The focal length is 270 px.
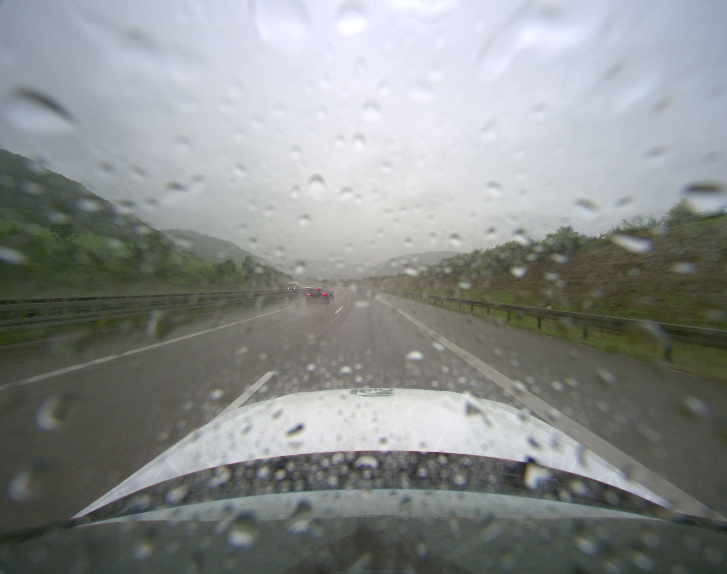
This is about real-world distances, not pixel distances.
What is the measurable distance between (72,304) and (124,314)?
6.39 feet

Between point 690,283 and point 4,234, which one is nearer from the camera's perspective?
point 690,283

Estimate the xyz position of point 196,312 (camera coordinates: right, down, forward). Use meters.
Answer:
(-10.07, 1.54, 15.91)

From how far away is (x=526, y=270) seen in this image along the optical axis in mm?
22691

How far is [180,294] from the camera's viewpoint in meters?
17.1

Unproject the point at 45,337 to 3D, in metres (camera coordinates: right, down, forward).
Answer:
(-10.05, 1.59, 8.47)

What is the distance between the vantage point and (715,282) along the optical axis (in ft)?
29.7

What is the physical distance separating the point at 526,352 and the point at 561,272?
50.0ft

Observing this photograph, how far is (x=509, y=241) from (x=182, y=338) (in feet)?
95.5

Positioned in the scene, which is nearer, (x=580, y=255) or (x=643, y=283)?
(x=643, y=283)

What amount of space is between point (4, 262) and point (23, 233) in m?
6.46

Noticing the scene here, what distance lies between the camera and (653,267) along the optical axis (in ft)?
39.8

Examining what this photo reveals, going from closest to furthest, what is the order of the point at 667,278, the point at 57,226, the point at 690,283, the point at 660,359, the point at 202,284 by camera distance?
the point at 660,359 < the point at 690,283 < the point at 667,278 < the point at 57,226 < the point at 202,284

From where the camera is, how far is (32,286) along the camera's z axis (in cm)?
2704

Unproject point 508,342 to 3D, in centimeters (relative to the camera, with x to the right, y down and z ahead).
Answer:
(365, 147, 707)

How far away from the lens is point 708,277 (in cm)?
947

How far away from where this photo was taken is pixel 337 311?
56.4ft

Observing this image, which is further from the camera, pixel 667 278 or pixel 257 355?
pixel 667 278

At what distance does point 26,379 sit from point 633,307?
1697 centimetres

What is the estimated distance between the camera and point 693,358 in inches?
227

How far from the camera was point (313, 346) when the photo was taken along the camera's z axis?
23.2 ft

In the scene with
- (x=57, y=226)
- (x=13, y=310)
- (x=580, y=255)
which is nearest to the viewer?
(x=13, y=310)

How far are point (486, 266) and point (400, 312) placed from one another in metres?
19.8
